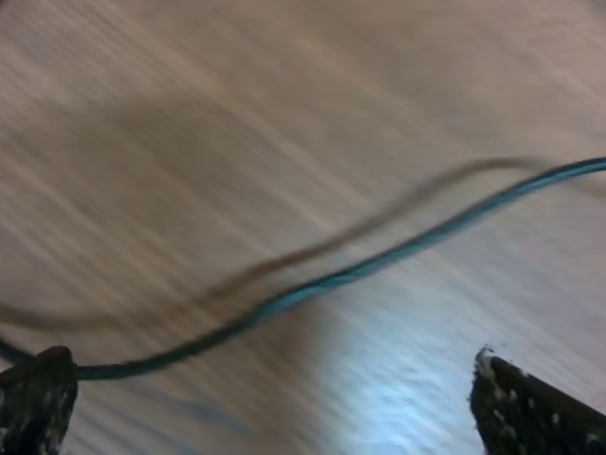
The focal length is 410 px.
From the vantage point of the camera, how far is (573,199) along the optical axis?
19.2 cm

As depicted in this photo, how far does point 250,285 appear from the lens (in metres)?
0.158

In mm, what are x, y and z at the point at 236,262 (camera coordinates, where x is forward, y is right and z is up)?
(158, -26, -13)

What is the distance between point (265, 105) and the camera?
17.2 centimetres

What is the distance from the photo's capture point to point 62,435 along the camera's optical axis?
0.088 metres

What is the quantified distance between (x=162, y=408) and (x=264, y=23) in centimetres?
16.2

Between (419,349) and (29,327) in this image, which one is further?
(419,349)

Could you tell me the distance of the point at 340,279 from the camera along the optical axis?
165 millimetres

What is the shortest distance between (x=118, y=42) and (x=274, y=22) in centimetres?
6.7

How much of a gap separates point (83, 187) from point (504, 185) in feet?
0.579

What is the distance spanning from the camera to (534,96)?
0.198 metres

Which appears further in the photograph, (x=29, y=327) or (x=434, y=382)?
(x=434, y=382)

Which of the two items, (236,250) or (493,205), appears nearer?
(236,250)

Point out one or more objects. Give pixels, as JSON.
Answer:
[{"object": "strand", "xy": [381, 258]}]

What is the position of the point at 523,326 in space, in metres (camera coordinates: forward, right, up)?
(0.177, 0.092, -0.042)

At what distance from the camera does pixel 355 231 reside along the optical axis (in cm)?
17.0

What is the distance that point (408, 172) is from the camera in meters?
0.179

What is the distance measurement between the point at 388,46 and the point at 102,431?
0.639 feet
